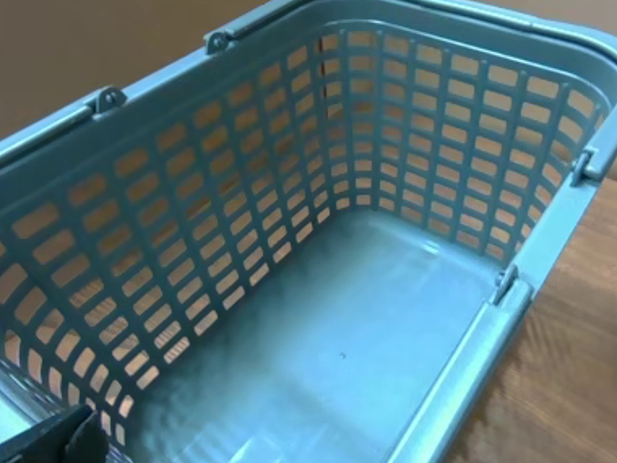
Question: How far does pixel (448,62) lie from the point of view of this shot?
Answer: approx. 0.453 meters

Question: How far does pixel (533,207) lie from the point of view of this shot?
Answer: approx. 0.466 meters

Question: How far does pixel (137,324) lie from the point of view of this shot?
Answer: approx. 0.440 meters

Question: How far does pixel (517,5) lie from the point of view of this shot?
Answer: approx. 0.647 meters

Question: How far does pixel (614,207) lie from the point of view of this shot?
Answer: approx. 0.634 meters

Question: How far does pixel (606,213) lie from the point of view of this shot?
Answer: approx. 0.626 meters

